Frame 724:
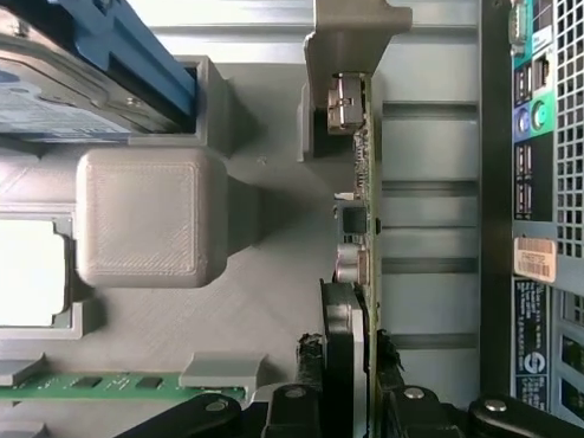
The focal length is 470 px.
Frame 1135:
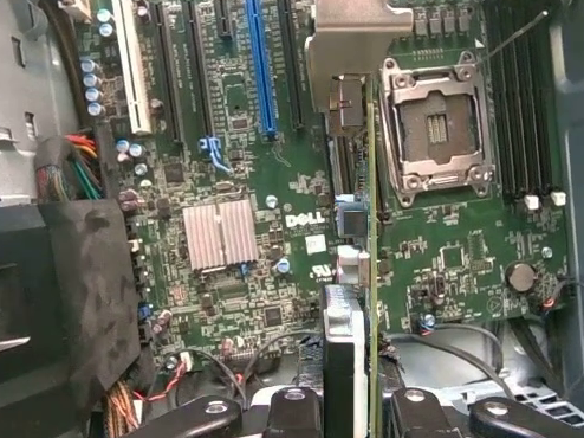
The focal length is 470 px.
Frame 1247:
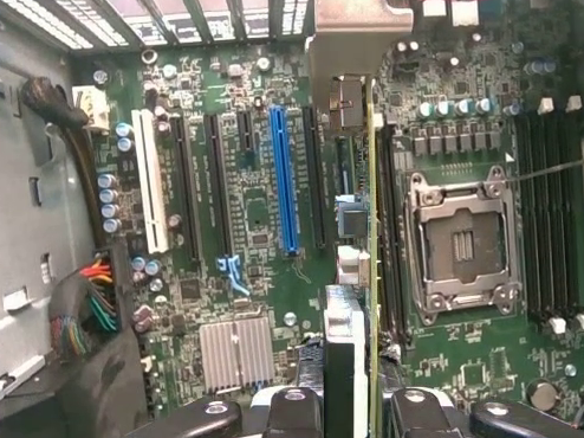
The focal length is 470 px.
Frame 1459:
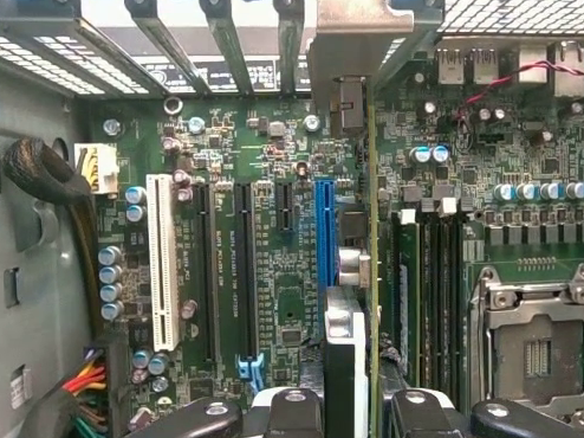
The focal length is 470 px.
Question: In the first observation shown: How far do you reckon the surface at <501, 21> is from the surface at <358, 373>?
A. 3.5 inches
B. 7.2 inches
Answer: B

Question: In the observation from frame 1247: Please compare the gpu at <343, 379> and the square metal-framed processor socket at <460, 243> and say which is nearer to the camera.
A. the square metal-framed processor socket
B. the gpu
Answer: B

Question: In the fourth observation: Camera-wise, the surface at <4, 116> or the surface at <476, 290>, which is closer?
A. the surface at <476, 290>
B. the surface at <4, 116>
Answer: B

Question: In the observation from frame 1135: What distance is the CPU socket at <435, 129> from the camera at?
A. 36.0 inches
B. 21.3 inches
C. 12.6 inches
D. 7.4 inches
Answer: C

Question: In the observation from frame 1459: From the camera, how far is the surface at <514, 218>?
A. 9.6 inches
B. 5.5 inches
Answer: A

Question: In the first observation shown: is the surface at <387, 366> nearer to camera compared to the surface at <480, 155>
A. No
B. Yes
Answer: B

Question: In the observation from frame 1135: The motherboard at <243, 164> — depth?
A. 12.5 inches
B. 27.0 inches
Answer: A

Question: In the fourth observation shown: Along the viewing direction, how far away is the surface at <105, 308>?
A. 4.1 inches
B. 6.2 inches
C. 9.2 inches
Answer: C

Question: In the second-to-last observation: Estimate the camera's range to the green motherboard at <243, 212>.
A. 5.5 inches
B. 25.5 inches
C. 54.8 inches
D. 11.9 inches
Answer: D

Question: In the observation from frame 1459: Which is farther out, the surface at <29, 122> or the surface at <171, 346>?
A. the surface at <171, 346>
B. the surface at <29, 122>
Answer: A

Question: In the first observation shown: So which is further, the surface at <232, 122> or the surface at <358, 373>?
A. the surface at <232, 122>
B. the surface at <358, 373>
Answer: A

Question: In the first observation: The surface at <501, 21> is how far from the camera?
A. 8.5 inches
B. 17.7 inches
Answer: A

